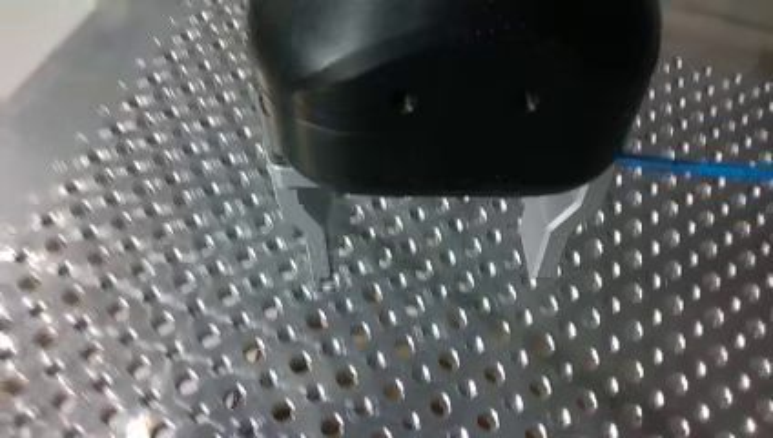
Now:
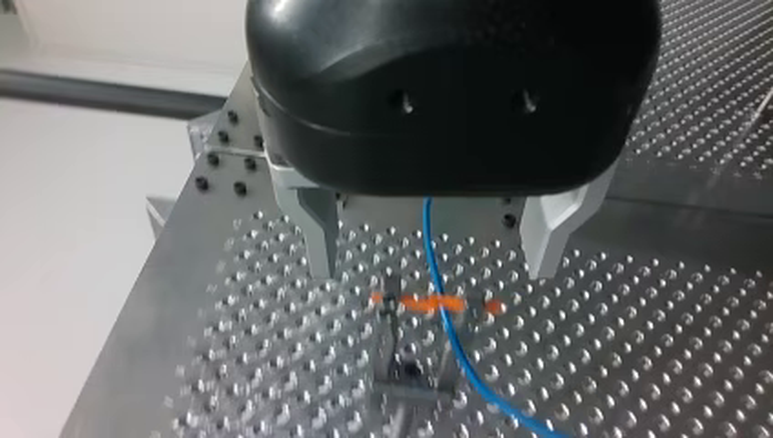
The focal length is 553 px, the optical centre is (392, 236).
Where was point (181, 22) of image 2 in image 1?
out of view
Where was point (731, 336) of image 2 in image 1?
[742, 144]
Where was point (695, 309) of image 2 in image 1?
[710, 115]
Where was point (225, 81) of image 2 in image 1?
out of view
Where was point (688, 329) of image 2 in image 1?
[694, 128]
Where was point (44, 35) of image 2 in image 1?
out of view
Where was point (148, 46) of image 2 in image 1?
out of view
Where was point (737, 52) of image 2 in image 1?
out of view
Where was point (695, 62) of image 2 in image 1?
out of view
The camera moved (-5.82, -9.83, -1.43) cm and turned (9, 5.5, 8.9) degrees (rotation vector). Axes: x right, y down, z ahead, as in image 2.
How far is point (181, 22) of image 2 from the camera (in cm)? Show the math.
Same point in image 1: out of view, so can't triangulate
Depth ≈ 165.3 cm
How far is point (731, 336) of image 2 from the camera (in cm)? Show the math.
Same point in image 1: (742, 144)
Lens distortion: small
Corrected for the turn = (742, 144) rotated by (-9, -5.5, -8.9) degrees = (656, 189)
Shift in y = 189 - 336 = -147 px
Pixels from centre = 189 - 236 = -47 px
Depth = (focal length · move down - pixels from centre · move ahead) / shift = (553 · (-9.83) - (-47) · (-1.43)) / (-147) = (-5435.99 - 67.21) / (-147) = -5503.2 / (-147) = 37.4 cm
